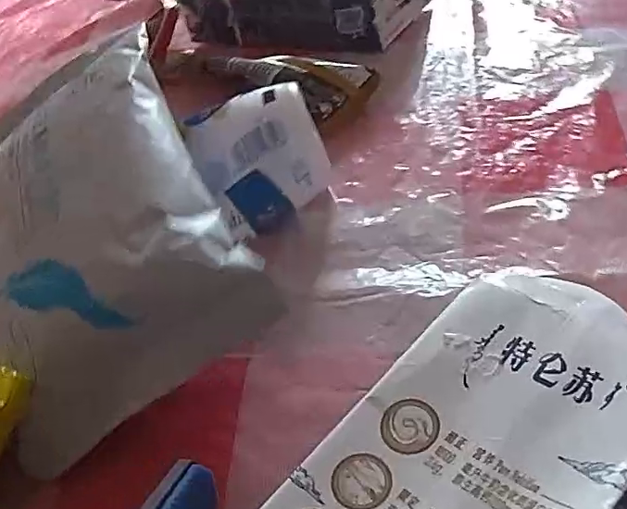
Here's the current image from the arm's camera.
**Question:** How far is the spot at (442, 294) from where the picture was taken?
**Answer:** 5.9 inches.

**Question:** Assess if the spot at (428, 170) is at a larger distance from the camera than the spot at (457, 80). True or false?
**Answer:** False.

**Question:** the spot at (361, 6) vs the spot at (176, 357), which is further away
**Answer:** The spot at (361, 6).

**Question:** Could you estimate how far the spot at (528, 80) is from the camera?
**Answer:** 8.1 inches.

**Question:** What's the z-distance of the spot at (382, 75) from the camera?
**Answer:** 9.2 inches.

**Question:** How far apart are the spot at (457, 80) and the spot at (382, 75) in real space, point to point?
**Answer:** 1.3 inches.

